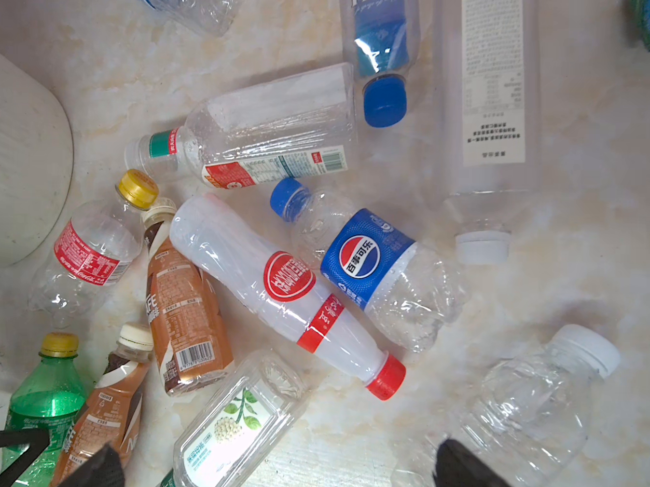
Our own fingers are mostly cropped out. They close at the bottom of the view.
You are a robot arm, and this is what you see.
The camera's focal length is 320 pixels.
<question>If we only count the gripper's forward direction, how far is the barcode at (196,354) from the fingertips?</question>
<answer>13.2 cm along the approach axis.</answer>
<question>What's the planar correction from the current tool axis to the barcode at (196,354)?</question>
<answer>In the end effector's frame, pointing the fingers straight at the barcode at (196,354) calls for a shift of 5.9 cm left and 7.3 cm down.</answer>
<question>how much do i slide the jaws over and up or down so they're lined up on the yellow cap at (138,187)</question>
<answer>11.6 cm left and 2.5 cm up should do it.</answer>
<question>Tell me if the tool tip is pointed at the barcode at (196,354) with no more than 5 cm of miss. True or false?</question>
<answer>false</answer>
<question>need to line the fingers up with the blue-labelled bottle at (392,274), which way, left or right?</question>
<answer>Right, that's it.</answer>
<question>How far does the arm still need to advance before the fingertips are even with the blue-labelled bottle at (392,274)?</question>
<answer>Something like 12.5 cm.</answer>
